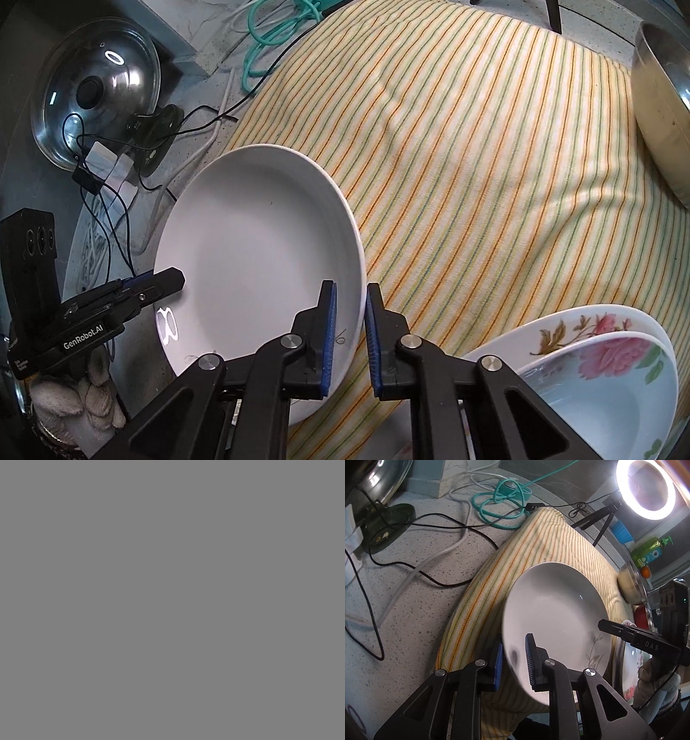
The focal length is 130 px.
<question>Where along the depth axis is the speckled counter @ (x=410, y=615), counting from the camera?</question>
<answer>~4.9 in</answer>
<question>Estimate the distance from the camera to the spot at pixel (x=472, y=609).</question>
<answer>~5.0 in</answer>
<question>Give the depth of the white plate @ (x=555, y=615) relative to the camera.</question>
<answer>~6.6 in</answer>
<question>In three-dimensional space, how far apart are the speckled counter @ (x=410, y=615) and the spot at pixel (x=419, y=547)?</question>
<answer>~4.3 in</answer>
